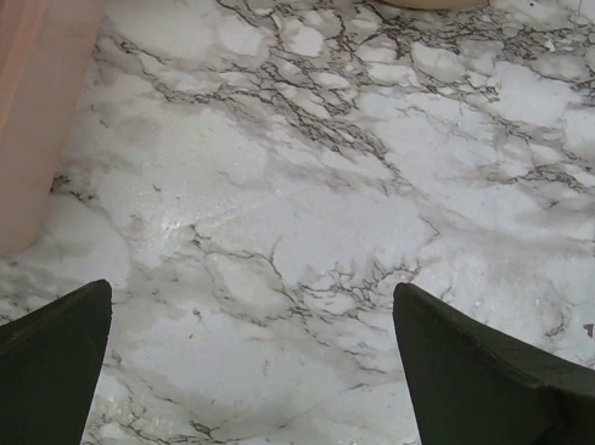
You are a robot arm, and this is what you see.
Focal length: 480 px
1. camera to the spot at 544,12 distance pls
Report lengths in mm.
Roughly 347 mm
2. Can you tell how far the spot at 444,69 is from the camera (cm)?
Roughly 33.2 cm
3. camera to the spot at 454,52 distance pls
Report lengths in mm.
Roughly 334 mm
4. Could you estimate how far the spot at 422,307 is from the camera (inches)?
Roughly 4.8 in
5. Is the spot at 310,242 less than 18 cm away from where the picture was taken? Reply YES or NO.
NO
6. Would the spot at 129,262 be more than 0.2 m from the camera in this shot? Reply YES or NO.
YES
